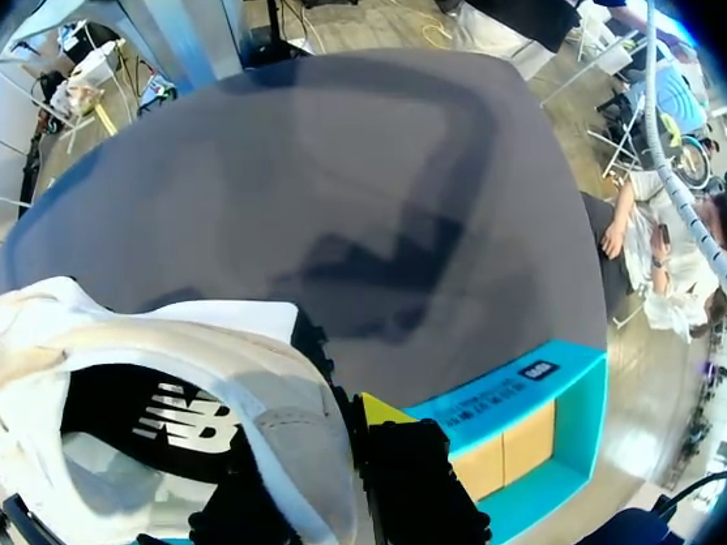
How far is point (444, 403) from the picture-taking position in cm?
36.0

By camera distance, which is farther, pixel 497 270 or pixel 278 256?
pixel 497 270

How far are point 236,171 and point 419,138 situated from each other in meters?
0.296

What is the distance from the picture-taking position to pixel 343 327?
0.377 m

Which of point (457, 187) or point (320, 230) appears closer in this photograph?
point (320, 230)

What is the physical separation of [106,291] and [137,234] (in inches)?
4.77

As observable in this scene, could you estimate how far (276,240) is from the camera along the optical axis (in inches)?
14.60

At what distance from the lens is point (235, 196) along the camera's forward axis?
36.6 centimetres

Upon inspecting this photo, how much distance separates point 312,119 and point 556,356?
552 mm

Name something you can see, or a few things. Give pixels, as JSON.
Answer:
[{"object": "dark insole", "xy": [162, 420]}]

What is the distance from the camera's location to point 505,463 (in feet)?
1.296

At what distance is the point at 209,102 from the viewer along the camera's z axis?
36.7cm

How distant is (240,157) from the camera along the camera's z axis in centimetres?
37.0

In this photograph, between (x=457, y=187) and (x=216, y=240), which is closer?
(x=216, y=240)

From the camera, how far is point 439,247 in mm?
405

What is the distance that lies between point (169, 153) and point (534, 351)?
0.725 metres

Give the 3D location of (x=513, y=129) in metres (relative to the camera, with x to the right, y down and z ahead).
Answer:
(0.315, -0.298, 0.455)

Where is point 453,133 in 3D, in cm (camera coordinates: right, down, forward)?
(16.3, -24.7, 42.8)
